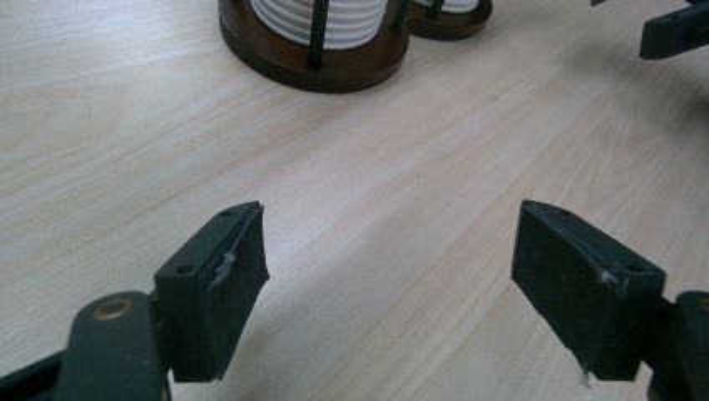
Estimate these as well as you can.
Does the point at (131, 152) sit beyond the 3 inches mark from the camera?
Yes

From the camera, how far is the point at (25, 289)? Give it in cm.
10.9

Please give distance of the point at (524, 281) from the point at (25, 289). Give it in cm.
14.5

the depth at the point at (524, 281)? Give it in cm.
9.3

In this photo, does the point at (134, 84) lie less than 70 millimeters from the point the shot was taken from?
No

